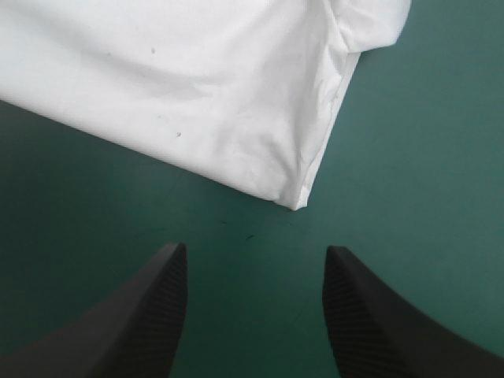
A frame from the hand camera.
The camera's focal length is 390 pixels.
Input: Is the cloth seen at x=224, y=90 on the gripper's line, within 0.05 m? Answer yes or no.
Output: yes
Input: Tell me how much farther the gripper must advance to line up with the cloth. A rough figure will do.
Output: about 0.13 m
